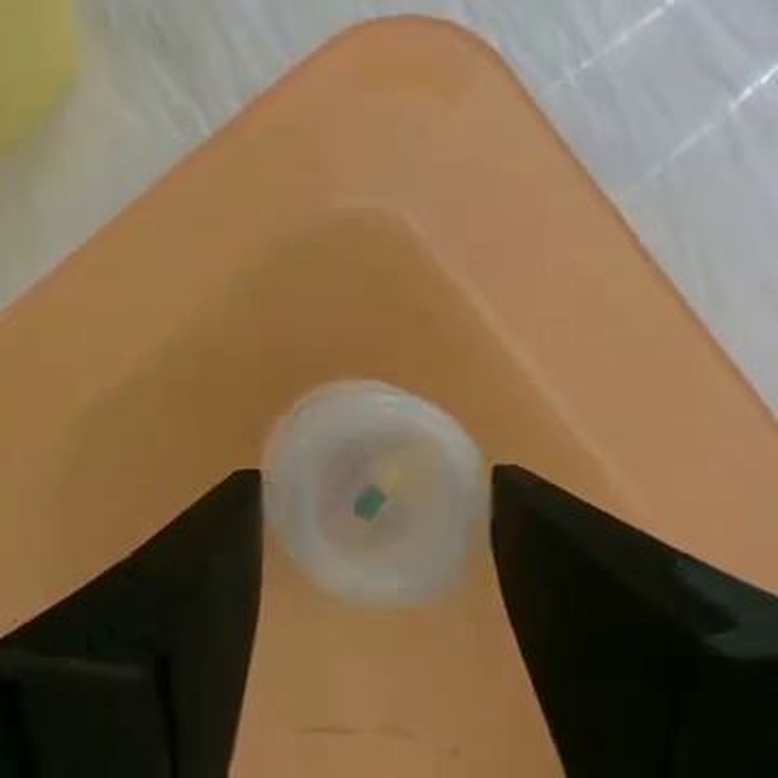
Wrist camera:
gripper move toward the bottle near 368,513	left 0.2 centimetres, down 2.2 centimetres, forward 3.7 centimetres
